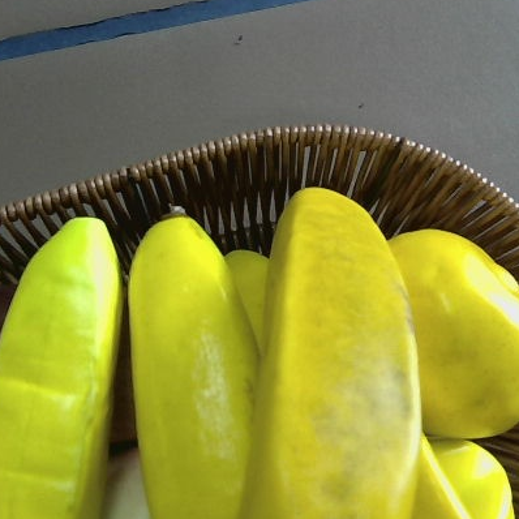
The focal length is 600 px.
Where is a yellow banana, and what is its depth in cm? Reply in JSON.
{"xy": [331, 472], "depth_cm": 13.0}
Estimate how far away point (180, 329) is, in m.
0.17
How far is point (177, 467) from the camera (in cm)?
15.7
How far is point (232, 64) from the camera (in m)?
0.28
